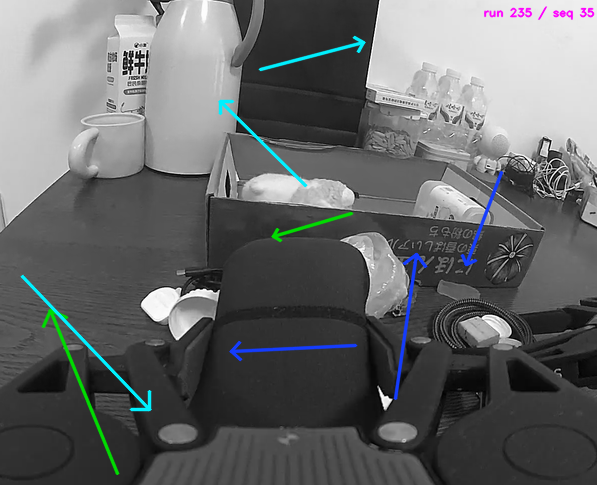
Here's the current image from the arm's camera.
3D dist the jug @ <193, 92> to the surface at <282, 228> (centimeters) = 28.6
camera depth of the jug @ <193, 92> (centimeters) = 45.8
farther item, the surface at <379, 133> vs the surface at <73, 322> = surface at <379, 133>
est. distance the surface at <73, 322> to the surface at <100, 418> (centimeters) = 20.8
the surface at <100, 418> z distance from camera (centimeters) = 5.8
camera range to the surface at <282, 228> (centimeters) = 28.5
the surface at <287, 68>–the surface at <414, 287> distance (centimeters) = 45.1
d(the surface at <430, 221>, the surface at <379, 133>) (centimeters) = 40.3
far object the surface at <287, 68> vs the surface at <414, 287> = surface at <287, 68>
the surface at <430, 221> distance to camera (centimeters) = 29.8
